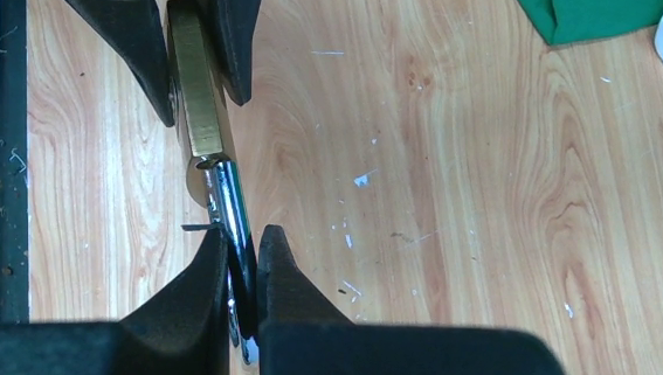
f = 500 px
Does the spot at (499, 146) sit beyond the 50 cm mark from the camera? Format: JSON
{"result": false}
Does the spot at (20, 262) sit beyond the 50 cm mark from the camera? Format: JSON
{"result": false}
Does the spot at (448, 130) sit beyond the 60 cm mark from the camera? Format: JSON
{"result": false}
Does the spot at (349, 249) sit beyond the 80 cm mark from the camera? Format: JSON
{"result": false}
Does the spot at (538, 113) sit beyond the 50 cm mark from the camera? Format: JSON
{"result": false}
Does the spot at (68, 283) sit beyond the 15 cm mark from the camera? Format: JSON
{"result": true}
